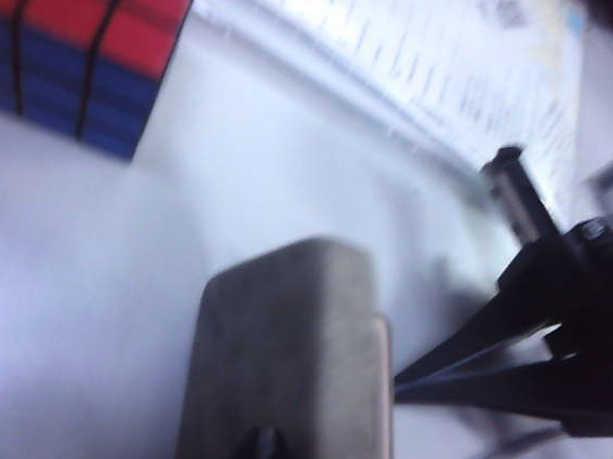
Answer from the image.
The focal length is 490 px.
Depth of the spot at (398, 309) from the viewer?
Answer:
about 22.1 cm
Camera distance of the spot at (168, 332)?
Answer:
about 17.5 cm
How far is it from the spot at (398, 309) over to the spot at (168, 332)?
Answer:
about 10.2 cm
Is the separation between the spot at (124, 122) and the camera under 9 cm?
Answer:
no
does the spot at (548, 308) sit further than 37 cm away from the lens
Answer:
no
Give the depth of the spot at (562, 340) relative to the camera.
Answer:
about 20.1 cm
